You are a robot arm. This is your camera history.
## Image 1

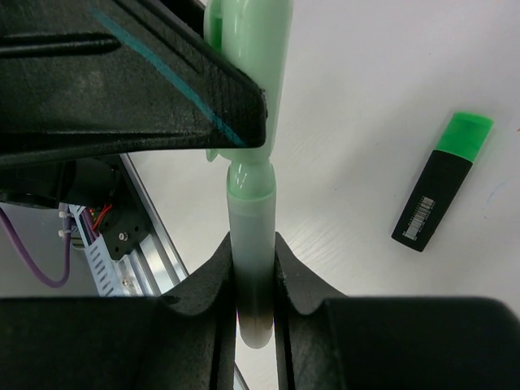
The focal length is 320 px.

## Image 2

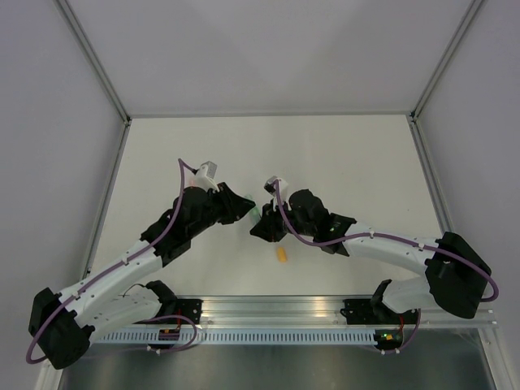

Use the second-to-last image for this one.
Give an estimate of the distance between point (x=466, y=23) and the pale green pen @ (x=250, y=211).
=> 27.1 centimeters.
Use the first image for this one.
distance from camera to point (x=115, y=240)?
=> 38.6 centimeters.
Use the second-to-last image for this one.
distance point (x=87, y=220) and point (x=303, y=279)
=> 42.1 centimeters.
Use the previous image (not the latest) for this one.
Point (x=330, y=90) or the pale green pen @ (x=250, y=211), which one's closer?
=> The pale green pen @ (x=250, y=211).
